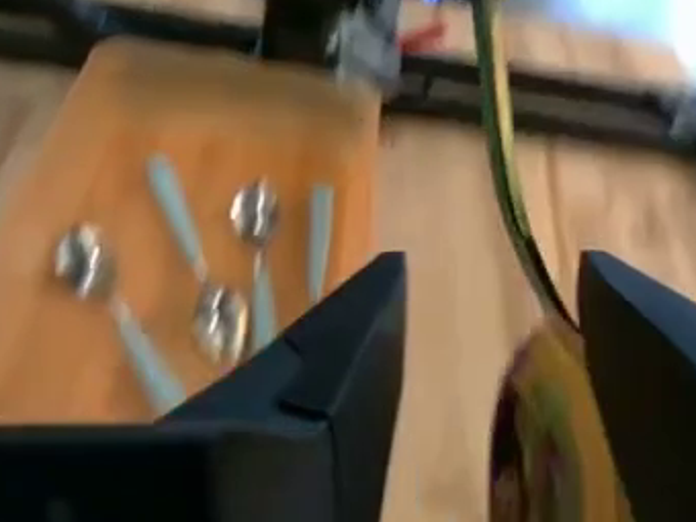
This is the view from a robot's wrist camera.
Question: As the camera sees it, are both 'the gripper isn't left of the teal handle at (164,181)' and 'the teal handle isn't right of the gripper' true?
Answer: yes

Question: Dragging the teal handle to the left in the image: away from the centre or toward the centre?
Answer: away from the centre

